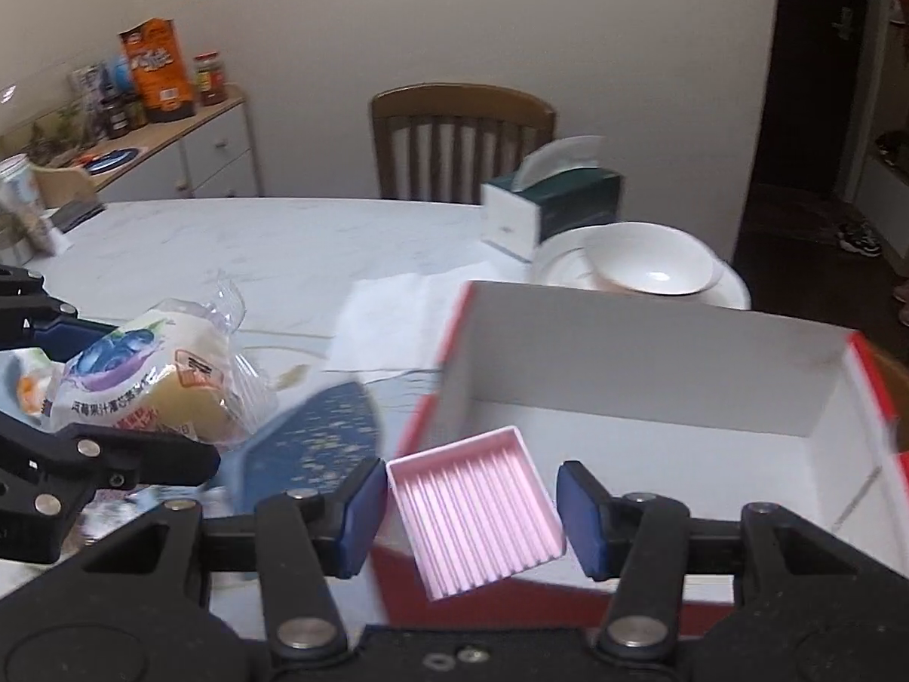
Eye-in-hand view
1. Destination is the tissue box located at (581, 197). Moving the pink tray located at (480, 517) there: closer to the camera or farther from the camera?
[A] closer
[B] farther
[B] farther
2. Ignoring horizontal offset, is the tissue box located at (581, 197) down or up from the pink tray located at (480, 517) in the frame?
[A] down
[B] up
[B] up
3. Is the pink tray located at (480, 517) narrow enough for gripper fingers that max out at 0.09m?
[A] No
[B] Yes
[B] Yes
